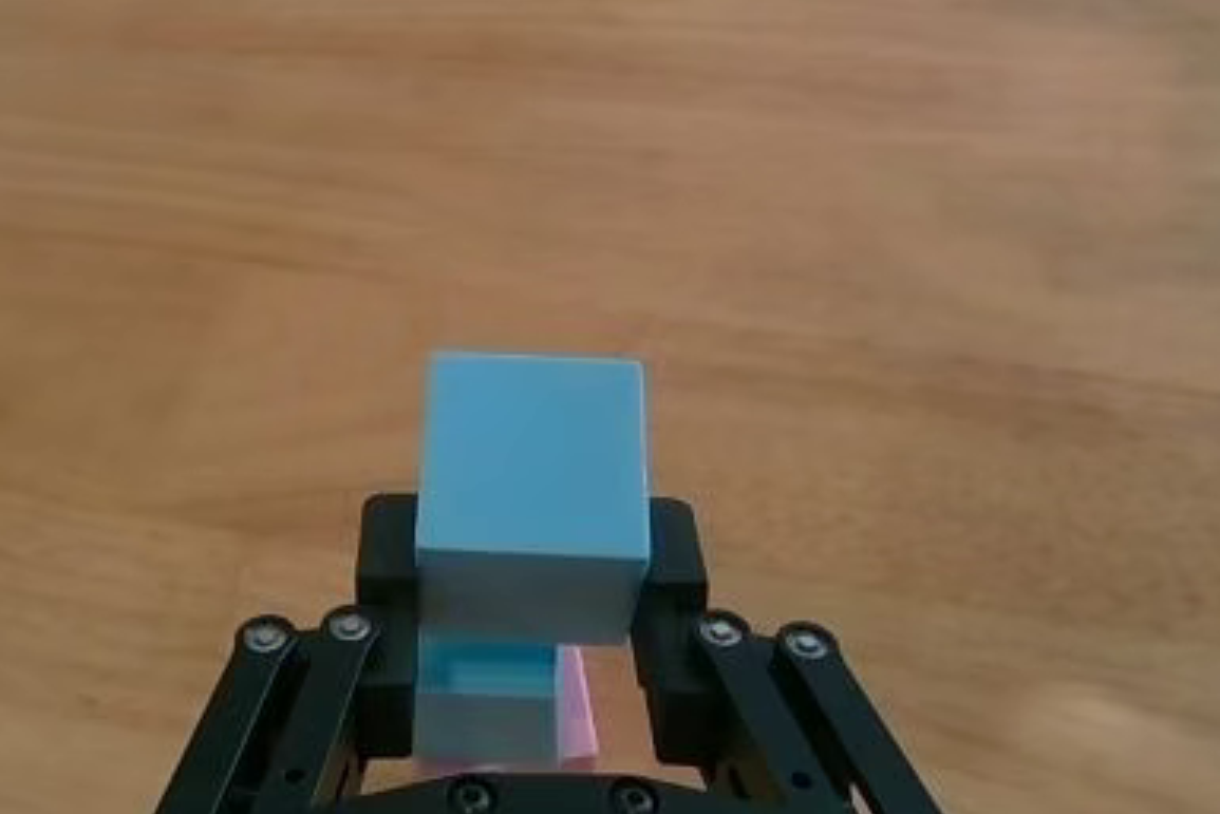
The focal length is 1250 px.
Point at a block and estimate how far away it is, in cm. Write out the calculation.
Location: (530, 530)
Endpoints: (528, 640), (539, 358)
Span in the image = √((539 - 528)² + (640 - 358)²) = 282 px
True span ≈ 3.9 cm
Distance = focal length · true span / span in the image = 1250 · 3.9 / 282 = 17.3 cm
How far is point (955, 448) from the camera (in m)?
0.269
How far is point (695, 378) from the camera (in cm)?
28.9
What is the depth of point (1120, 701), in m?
0.230
